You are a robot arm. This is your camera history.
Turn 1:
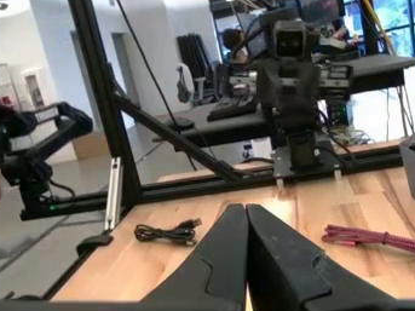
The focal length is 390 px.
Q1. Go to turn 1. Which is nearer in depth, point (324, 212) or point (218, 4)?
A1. Point (324, 212)

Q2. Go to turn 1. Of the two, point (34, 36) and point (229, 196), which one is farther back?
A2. Point (34, 36)

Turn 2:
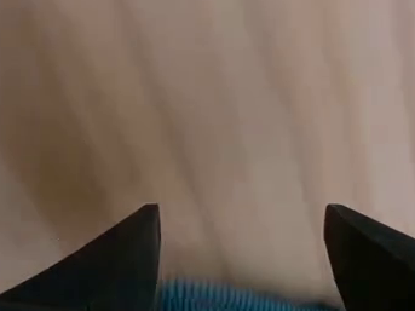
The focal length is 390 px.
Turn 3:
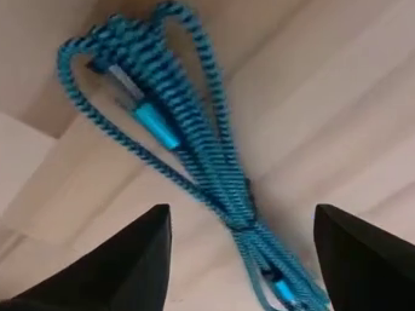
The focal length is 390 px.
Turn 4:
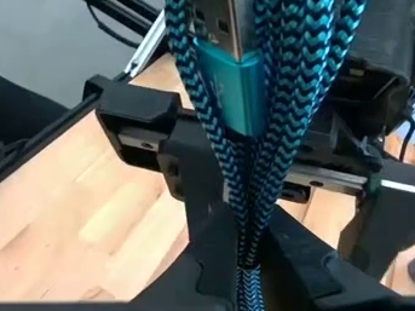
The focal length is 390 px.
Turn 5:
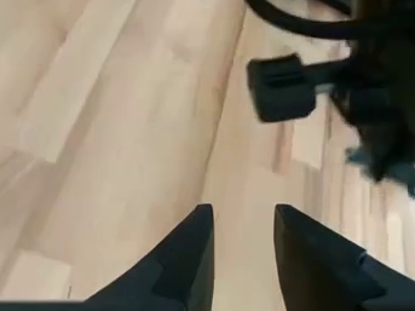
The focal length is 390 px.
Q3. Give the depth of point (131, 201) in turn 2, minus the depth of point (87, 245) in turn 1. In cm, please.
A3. -54.1 cm

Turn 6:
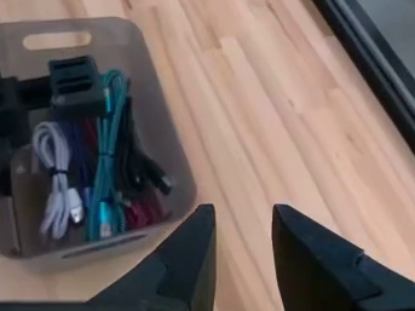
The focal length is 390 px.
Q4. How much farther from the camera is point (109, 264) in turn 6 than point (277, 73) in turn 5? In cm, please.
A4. 11.1 cm

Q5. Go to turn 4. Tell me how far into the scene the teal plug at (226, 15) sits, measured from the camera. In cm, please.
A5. 6.9 cm

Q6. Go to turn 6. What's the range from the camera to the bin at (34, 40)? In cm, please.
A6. 42.4 cm

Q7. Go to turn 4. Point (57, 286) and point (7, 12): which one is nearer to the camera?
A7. Point (57, 286)

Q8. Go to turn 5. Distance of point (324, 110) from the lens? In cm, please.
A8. 51.0 cm

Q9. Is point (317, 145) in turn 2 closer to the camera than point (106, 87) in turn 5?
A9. Yes

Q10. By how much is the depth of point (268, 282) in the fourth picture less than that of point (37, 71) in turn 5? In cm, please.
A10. 29.5 cm

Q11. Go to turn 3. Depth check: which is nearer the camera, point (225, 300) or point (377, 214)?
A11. Point (377, 214)

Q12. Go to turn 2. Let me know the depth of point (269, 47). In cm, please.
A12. 13.2 cm

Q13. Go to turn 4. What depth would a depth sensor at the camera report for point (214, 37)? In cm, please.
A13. 7.4 cm

